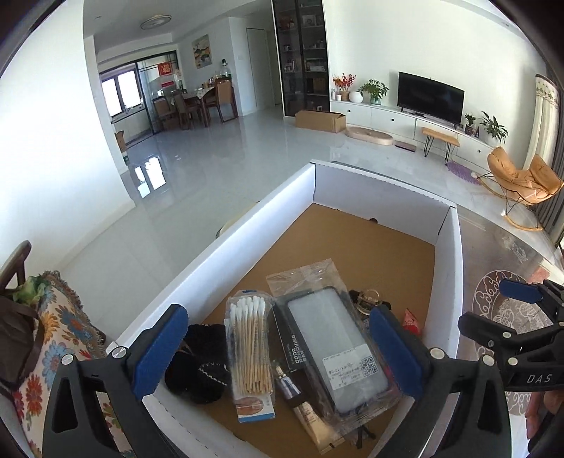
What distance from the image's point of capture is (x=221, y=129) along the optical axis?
10.581 feet

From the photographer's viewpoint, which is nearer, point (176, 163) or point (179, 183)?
point (179, 183)

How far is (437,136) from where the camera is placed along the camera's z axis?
1.815 metres

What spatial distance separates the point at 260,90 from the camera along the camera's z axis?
139.35 inches

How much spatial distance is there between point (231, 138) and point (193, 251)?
2.124m

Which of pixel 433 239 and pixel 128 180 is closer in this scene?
pixel 433 239

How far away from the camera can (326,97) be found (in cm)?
271.9

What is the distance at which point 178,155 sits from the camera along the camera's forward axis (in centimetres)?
260.5

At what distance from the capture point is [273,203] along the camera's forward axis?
0.376 meters

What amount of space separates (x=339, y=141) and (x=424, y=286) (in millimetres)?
2520

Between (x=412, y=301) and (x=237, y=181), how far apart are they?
1812 mm

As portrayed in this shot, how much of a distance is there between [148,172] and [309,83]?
2.711 meters

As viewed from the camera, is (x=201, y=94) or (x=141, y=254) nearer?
(x=141, y=254)

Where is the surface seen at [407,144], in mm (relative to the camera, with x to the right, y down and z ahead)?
(1698, -1318, 2270)

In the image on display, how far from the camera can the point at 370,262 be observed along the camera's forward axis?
353 millimetres

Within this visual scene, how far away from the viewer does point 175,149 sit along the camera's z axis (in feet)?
9.242

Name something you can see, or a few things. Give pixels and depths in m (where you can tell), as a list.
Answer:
- black pouch (197, 366)
- white box (254, 218): 0.346 m
- bagged phone case (335, 349)
- small bottle (300, 398)

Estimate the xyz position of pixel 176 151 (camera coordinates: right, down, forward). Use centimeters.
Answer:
(-147.7, -137.5, 274.1)
